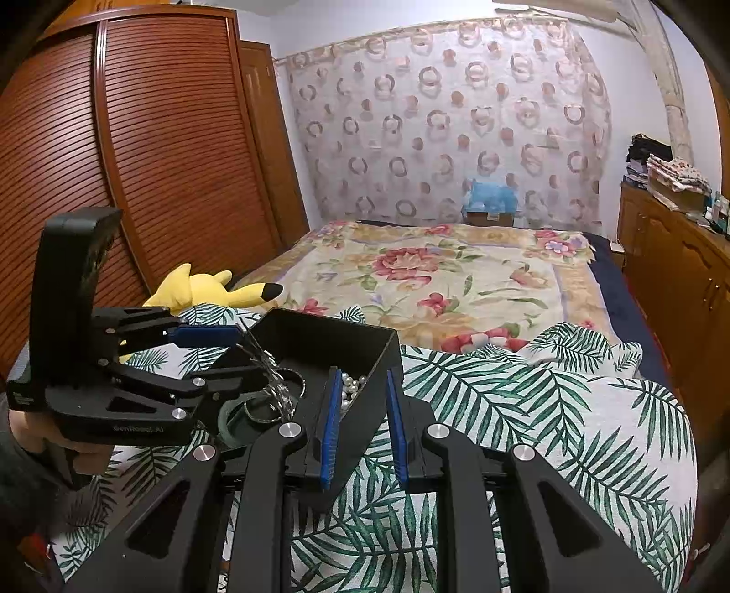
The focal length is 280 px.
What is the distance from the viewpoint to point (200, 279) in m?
0.70

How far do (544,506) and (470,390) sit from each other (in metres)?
0.17

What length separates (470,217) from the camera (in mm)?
1649

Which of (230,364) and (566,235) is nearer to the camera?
(230,364)

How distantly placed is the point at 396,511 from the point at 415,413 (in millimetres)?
102

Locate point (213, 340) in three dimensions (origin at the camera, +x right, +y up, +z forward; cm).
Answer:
(-11.6, -2.5, 19.4)

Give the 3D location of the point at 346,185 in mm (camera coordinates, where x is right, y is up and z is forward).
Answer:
(-134, 960, 2060)

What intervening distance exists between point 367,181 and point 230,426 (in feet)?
6.76

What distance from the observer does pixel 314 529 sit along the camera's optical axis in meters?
0.14

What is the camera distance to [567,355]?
0.42 m

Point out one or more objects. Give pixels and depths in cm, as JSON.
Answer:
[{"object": "palm-leaf sheet", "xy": [524, 410], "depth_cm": 17.6}]

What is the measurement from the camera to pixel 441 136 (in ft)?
5.17

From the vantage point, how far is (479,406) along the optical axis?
0.19 m

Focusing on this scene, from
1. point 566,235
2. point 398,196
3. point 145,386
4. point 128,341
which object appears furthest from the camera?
point 398,196

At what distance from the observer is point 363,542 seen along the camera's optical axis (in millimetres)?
125

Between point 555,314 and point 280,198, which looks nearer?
point 555,314

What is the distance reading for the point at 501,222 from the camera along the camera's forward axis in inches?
60.28

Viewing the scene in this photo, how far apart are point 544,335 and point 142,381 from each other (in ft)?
2.09
